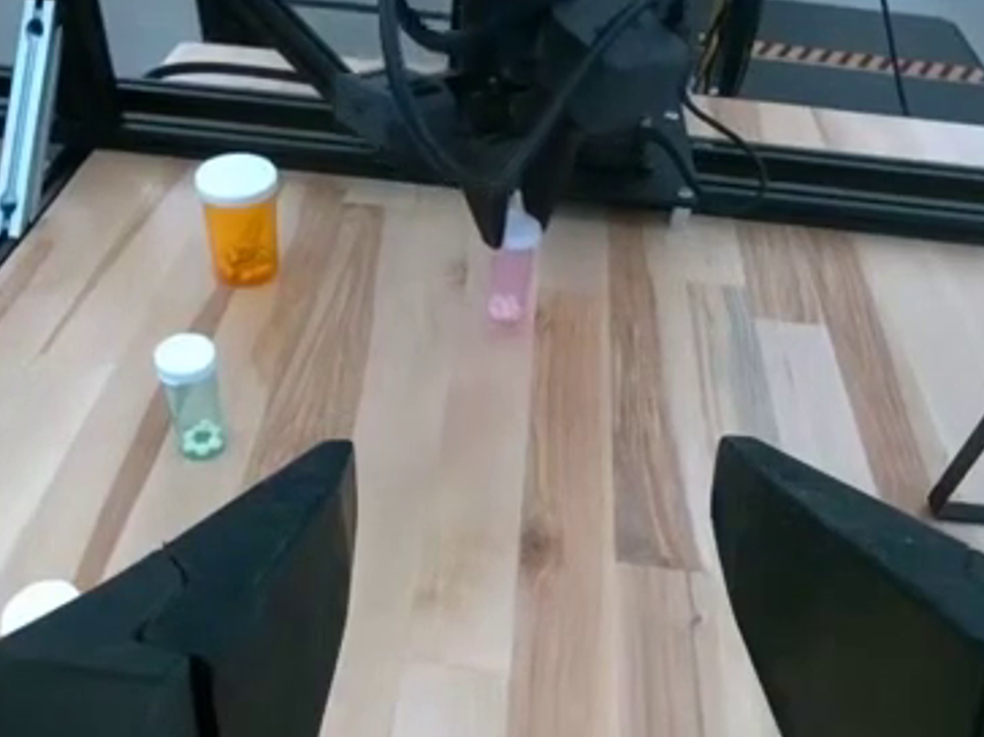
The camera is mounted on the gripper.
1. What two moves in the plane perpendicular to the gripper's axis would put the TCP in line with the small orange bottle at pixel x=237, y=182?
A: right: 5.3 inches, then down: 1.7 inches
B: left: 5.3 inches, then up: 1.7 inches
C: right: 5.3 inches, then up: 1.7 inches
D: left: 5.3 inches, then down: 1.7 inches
D: left: 5.3 inches, then down: 1.7 inches
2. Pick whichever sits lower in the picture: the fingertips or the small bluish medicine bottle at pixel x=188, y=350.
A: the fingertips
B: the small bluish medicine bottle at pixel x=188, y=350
A: the fingertips
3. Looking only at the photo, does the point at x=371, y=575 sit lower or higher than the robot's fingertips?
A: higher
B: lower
B: lower
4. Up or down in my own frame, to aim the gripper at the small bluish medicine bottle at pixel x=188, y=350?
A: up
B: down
B: down
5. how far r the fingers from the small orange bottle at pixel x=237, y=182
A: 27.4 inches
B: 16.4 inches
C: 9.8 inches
B: 16.4 inches
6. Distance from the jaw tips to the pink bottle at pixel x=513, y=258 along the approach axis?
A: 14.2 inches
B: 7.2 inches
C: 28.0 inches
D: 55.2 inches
A: 14.2 inches
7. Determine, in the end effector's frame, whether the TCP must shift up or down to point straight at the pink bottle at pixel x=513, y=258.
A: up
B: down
B: down
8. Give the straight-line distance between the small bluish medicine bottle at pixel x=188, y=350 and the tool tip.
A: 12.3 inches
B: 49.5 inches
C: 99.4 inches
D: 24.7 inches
A: 12.3 inches
